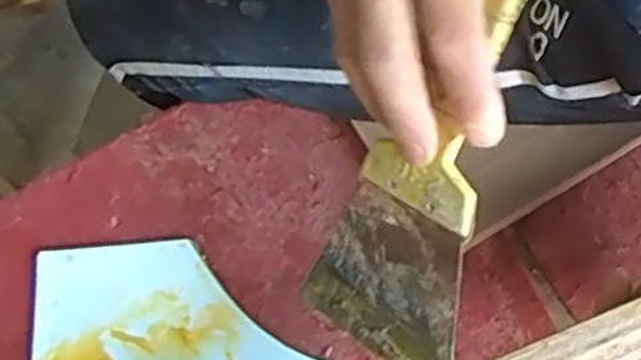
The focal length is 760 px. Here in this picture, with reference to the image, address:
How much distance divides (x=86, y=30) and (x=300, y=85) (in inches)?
6.42

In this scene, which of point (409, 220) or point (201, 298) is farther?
point (201, 298)

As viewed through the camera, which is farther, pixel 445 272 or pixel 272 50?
pixel 272 50

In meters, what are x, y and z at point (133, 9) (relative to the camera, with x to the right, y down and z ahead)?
(-0.113, -0.107, 0.513)

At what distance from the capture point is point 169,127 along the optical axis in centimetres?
55.8

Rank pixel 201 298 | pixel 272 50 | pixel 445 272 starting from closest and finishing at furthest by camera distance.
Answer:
pixel 445 272, pixel 272 50, pixel 201 298

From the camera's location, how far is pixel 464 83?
0.291 meters

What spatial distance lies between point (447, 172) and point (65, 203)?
32.0 centimetres

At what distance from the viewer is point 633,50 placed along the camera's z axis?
352 millimetres

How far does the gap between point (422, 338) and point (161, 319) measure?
0.720ft

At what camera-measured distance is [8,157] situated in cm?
137.6

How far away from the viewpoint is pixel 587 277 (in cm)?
47.4

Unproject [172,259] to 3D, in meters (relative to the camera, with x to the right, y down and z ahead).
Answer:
(-0.093, 0.052, 0.525)

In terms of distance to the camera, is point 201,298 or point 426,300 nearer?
point 426,300

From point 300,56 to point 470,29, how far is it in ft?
0.608

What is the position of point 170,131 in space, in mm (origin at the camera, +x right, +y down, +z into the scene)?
(-99, -34, 558)

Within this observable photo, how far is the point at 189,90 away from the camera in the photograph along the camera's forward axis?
54.2 centimetres

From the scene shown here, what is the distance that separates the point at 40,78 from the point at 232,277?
105.1cm

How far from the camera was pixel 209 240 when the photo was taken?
530mm

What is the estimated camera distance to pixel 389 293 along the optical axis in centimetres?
36.3

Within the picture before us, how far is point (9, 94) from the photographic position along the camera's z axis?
4.818 feet

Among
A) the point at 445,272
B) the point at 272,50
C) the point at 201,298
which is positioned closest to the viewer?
the point at 445,272

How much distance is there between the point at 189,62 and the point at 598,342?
310mm
